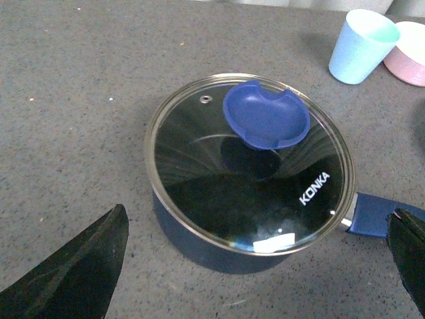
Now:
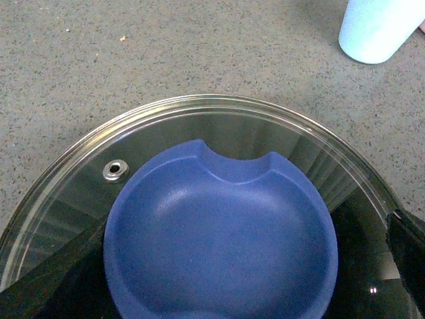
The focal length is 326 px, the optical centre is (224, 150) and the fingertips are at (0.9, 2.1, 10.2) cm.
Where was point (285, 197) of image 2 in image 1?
[291, 106]
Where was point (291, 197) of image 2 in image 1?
[294, 106]
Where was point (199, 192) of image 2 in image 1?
[255, 101]
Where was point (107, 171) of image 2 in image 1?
[202, 99]
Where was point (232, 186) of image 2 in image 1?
[270, 100]
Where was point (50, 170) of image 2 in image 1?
[167, 98]
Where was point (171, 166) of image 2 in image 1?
[246, 88]
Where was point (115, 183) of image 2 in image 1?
[206, 104]
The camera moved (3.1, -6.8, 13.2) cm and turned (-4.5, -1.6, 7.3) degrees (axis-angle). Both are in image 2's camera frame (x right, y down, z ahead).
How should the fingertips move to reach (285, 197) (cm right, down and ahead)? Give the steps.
In image 1: (291, 106)
Lens distortion: small
Without the rotation = (291, 106) rotated by (4.5, 1.6, -7.3) degrees = (294, 70)
Shift in y = 70 - 197 = -127 px
Pixels from centre = 70 - 150 = -80 px
Depth = (focal length * move down - pixels from centre * move ahead) / shift = (326 * (-6.8) - (-80) * 13.2) / (-127) = (-2216.8 - (-1056)) / (-127) = -1160.8 / (-127) = 9.1 cm
Right of the camera = (x - centre x) * depth / focal length = (285 - 224) * 9.1 / 326 = 1.7 cm
Down from the camera = (y - centre y) * depth / focal length = (197 - 150) * 9.1 / 326 = 1.3 cm
From the fingertips = (right, down, depth) - fingertips = (1.7, 1.3, 9.1) - (0.9, 2.1, 10.2) = (0.8, -0.8, -1.1) cm
Between the fingers? maybe
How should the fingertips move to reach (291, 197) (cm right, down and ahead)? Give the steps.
In image 1: (294, 106)
Lens distortion: small
Without the rotation = (294, 106) rotated by (4.5, 1.6, -7.3) degrees = (297, 70)
Shift in y = 70 - 197 = -127 px
Pixels from centre = 70 - 150 = -80 px
Depth = (focal length * move down - pixels from centre * move ahead) / shift = (326 * (-6.8) - (-80) * 13.2) / (-127) = (-2216.8 - (-1056)) / (-127) = -1160.8 / (-127) = 9.1 cm
Right of the camera = (x - centre x) * depth / focal length = (291 - 224) * 9.1 / 326 = 1.9 cm
Down from the camera = (y - centre y) * depth / focal length = (197 - 150) * 9.1 / 326 = 1.3 cm
From the fingertips = (right, down, depth) - fingertips = (1.9, 1.3, 9.1) - (0.9, 2.1, 10.2) = (1.0, -0.8, -1.1) cm
Between the fingers? maybe
